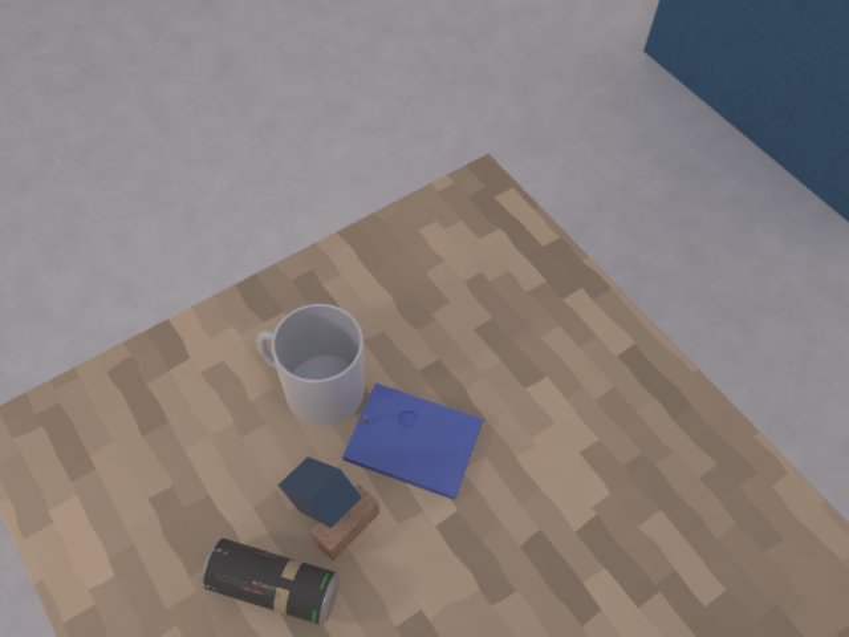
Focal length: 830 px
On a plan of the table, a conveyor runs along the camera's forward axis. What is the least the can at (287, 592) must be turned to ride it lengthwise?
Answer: 77°
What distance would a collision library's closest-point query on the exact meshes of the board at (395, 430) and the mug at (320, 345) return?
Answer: 0.8 cm
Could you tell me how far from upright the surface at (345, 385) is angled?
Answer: 1°
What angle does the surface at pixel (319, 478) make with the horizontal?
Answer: 46°
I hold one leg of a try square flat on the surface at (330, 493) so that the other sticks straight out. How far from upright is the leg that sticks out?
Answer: 43°
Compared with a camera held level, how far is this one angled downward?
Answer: 58°
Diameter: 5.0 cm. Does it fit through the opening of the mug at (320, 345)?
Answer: yes
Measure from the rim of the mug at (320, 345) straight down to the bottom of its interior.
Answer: 10.8 cm
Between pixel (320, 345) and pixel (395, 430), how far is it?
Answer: 13.8 cm
